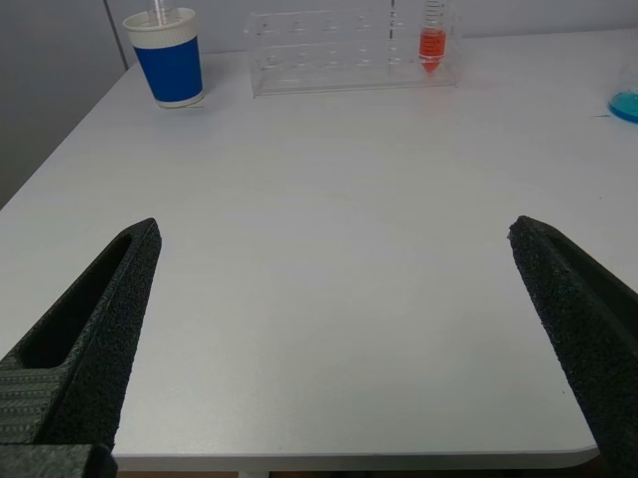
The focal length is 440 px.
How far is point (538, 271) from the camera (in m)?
0.106
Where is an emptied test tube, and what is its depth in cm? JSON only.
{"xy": [434, 38], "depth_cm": 48.3}
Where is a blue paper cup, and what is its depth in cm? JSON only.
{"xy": [166, 43], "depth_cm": 46.5}
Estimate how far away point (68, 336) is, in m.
0.083
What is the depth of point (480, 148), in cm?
39.7
